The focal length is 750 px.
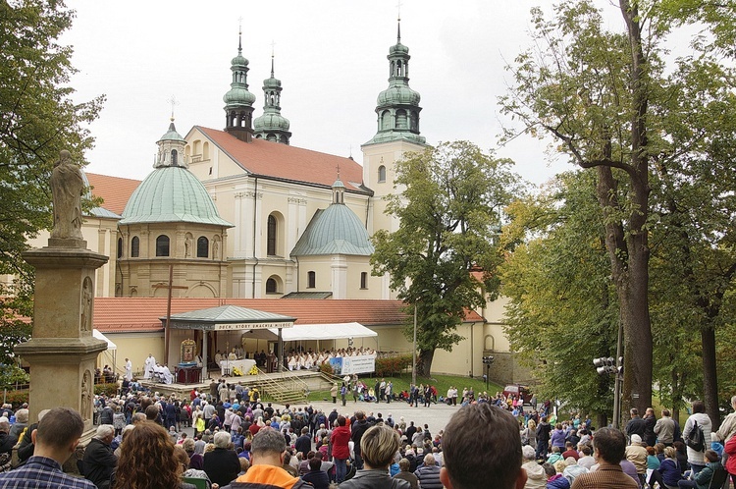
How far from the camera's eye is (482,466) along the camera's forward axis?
272 centimetres

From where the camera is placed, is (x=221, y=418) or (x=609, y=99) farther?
(x=221, y=418)

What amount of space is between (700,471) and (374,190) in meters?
57.8

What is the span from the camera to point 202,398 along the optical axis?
2345cm

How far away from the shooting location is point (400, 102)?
65.8m

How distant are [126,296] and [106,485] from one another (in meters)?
44.2

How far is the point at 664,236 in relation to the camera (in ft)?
53.4

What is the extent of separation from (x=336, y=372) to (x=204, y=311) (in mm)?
7014

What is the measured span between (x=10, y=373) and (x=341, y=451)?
26.9 feet

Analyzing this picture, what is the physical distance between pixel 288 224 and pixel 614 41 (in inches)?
1830

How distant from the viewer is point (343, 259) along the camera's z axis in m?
56.4

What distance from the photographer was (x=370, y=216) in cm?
6650

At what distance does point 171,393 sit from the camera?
29.2 meters

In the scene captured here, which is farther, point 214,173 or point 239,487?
point 214,173

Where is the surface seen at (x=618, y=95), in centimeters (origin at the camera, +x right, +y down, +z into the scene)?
(486, -288, 1459)

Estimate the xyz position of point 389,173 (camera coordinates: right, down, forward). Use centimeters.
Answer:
(185, -625, 6619)

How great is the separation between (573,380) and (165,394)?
15.4 meters

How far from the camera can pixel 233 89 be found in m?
67.2

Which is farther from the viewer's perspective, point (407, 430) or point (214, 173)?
point (214, 173)

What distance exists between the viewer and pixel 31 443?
7383 millimetres

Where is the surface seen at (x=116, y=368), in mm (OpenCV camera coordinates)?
(-10753, 5303, 32188)

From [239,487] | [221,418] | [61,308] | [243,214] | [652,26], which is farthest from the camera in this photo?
[243,214]

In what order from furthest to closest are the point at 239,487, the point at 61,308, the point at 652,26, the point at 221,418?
the point at 221,418, the point at 652,26, the point at 61,308, the point at 239,487
